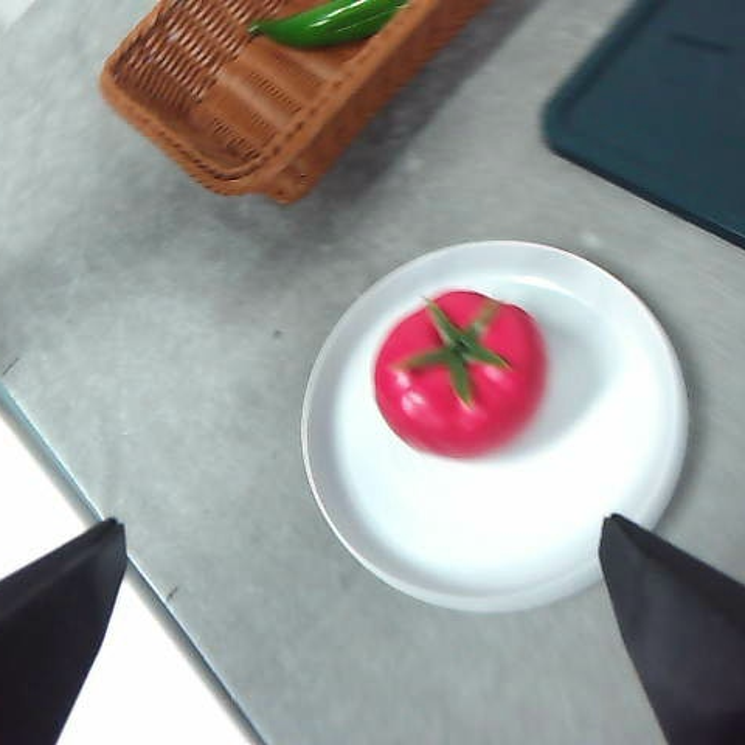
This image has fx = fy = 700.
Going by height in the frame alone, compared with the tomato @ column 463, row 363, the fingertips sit lower.
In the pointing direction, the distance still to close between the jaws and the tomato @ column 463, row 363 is 17.8 cm.
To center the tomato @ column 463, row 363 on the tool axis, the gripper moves 4.3 cm right and 3.4 cm down.
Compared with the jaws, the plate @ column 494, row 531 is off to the right.
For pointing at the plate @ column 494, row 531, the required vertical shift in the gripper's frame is down.
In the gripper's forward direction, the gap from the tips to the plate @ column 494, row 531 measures 17.7 cm.
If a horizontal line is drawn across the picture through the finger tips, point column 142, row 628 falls below it.
